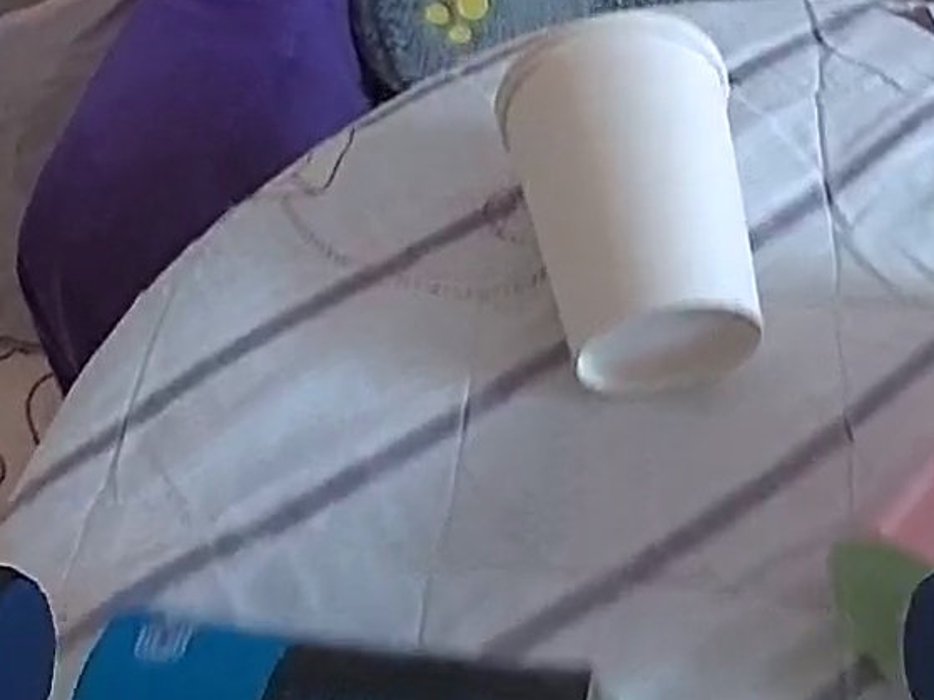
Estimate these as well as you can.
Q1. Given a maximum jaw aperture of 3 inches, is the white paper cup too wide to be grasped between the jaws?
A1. No

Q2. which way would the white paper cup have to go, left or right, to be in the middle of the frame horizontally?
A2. Left

